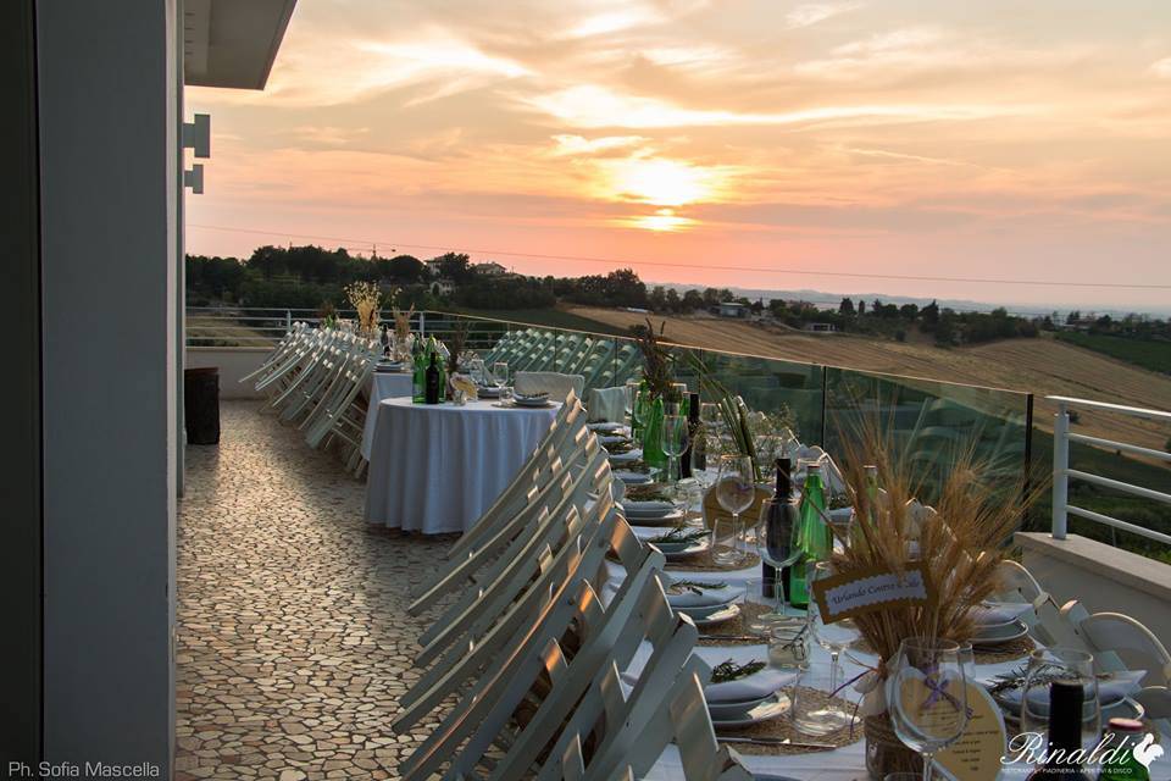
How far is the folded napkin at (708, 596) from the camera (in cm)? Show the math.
Edges: (666, 597), (741, 597)
True size ≈ 13.9 cm
Size in pixels = 741 - 666 = 75 px
Focal length ≈ 1110 px
Distance from the camera = focal length * true size / size in pixels = 1110 * 13.9 / 75 = 205.7 cm
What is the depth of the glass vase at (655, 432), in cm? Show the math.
Edges: (654, 396), (658, 469)
True size ≈ 25.7 cm
Size in pixels = sqrt((658 - 654)^2 + (469 - 396)^2) = 73 px
Distance from the camera = focal length * true size / size in pixels = 1110 * 25.7 / 73 = 390.8 cm
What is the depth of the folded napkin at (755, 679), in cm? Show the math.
Edges: (706, 684), (793, 684)
True size ≈ 12.2 cm
Size in pixels = 793 - 706 = 87 px
Distance from the camera = focal length * true size / size in pixels = 1110 * 12.2 / 87 = 155.7 cm
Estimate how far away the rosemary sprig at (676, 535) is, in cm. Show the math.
Edges: (650, 539), (710, 531)
True size ≈ 14.5 cm
Size in pixels = sqrt((710 - 650)^2 + (539 - 531)^2) = 61 px
Distance from the camera = focal length * true size / size in pixels = 1110 * 14.5 / 61 = 263.9 cm
